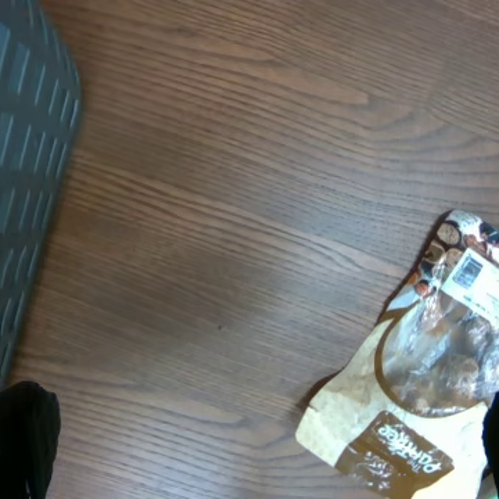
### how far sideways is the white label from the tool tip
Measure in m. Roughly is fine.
The lateral shift required before the jaws line up with the white label is 0.16 metres to the right.

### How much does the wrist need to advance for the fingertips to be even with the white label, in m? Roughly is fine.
The fingertips would draw level with the white label after a forward move of 0.23 metres.

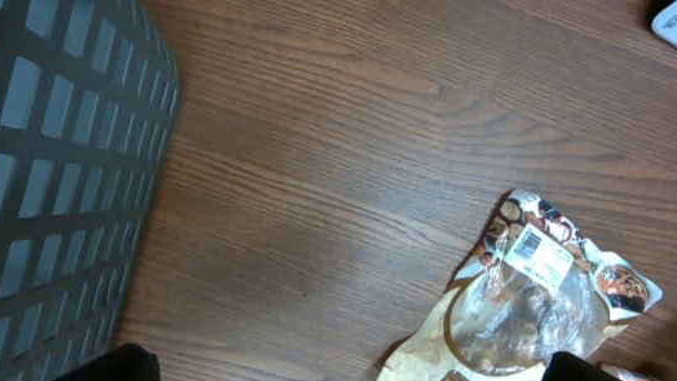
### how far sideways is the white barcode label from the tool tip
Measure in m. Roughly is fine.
The lateral shift required before the jaws line up with the white barcode label is 0.16 metres to the right.

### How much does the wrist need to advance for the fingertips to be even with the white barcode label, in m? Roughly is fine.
The fingertips would draw level with the white barcode label after a forward move of 0.23 metres.

